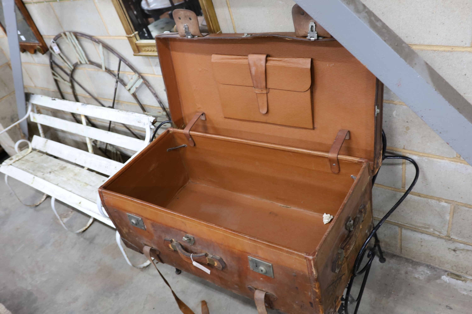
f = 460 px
> If I'm looking through this camera, how far away is the leather pocket with flap?
1.68 metres.
> Depth reading at the spot at (x=469, y=207)?
1.70 metres.
> How much distance separates the camera from the leather carrying handle at (x=349, y=238)?
1.53 metres.
> Work out how far the spot at (x=151, y=87) is from the camera's viewpoint.
2.25 metres.
> I'm wondering how far the leather carrying handle at (x=349, y=238) is from the leather pocket with flap at (x=265, y=88).
0.60 metres.
> If you measured straight from the spot at (x=469, y=207) to the spot at (x=282, y=212) with a ruler, what would you get?
0.71 metres.
